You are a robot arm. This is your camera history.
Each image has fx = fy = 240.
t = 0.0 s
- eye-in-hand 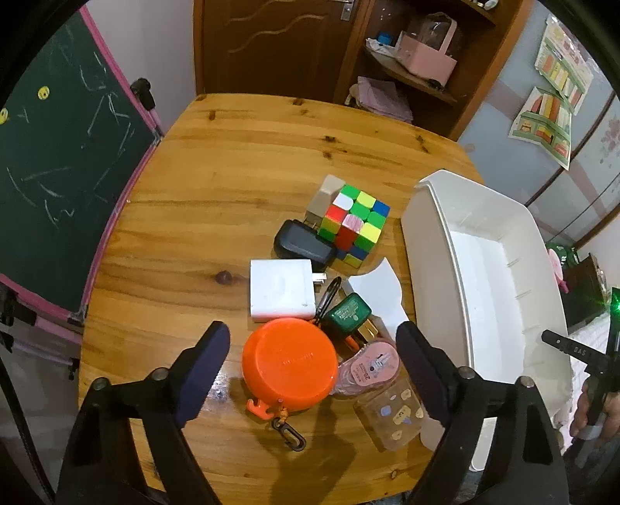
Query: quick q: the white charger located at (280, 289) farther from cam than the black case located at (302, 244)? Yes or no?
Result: No.
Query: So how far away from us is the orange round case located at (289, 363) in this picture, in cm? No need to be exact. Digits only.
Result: 16
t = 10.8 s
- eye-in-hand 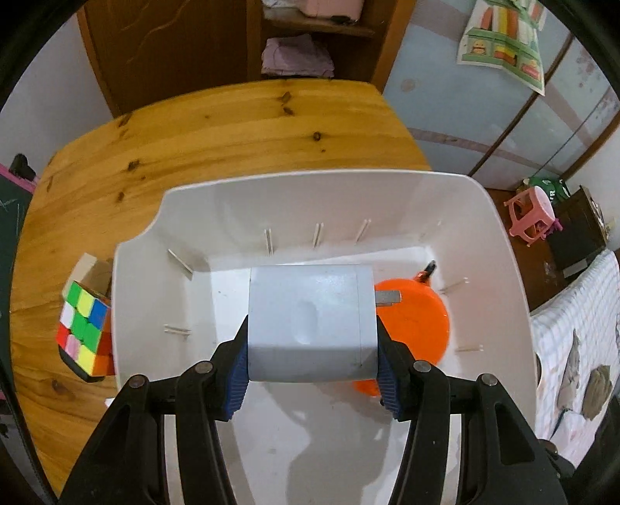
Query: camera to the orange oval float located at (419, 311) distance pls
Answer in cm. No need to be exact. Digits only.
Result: 14
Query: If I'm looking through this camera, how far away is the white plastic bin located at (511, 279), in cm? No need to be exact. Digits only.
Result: 12
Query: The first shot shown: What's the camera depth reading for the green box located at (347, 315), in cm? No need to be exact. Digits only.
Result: 19
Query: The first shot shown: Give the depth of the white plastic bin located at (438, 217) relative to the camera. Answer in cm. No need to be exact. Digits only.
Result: 20
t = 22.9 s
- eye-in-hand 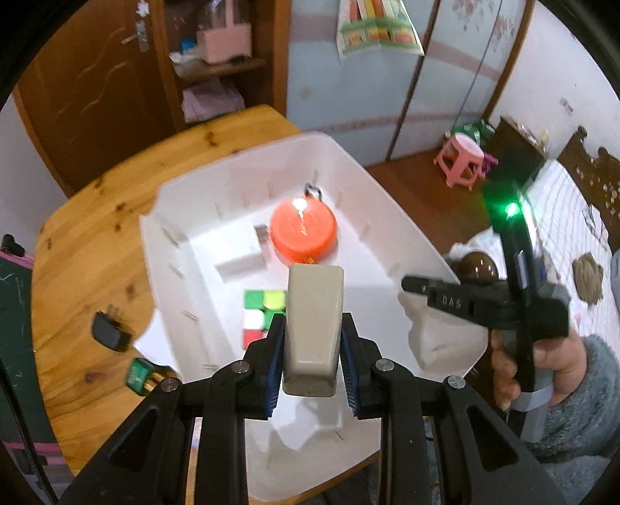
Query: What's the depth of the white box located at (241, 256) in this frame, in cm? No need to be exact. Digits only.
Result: 25
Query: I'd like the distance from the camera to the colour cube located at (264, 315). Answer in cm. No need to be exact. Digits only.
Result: 20
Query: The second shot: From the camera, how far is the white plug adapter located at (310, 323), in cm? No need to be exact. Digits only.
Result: 9
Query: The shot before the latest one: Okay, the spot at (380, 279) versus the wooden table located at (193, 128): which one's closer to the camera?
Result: spot at (380, 279)
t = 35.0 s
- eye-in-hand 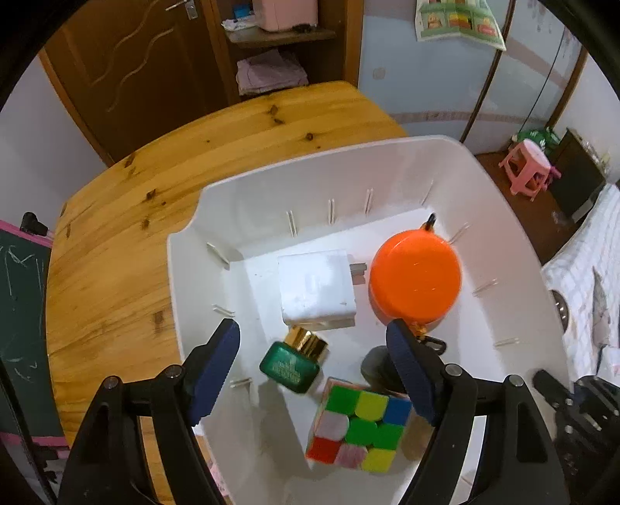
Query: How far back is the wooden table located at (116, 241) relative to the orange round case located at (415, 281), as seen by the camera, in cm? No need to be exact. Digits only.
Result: 8
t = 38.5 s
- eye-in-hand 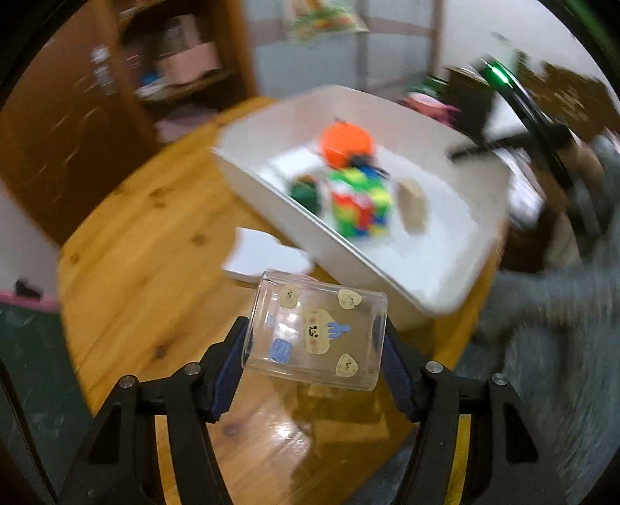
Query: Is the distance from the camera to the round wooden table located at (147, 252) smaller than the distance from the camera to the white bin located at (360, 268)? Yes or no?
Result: No.
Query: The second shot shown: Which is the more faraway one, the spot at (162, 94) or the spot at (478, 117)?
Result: spot at (162, 94)
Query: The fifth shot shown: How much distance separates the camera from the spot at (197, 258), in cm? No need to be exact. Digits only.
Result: 27
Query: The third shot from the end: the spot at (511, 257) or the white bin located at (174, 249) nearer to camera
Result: spot at (511, 257)
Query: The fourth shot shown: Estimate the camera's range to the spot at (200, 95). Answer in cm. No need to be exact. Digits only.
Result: 94
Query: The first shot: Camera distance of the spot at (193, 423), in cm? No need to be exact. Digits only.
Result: 15
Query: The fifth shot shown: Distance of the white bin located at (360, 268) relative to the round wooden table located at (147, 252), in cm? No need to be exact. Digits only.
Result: 29
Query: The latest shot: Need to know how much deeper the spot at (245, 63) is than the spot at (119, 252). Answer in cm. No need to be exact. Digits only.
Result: 33
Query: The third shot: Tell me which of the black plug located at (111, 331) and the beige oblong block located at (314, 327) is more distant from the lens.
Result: black plug
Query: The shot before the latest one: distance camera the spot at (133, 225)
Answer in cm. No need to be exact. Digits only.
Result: 25
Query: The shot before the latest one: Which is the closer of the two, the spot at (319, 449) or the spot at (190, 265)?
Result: spot at (319, 449)
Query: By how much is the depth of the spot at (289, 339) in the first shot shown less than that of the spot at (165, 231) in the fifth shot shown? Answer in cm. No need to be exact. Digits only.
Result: 13
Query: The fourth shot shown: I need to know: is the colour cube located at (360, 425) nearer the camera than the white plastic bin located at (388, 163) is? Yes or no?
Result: Yes.
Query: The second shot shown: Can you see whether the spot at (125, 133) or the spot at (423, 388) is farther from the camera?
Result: spot at (125, 133)
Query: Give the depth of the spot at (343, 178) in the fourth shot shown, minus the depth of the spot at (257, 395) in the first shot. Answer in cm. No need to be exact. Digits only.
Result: 3
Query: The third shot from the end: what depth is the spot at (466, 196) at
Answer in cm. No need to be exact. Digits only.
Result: 138
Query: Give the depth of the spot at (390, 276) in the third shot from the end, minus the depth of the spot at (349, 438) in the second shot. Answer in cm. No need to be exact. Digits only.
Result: 13
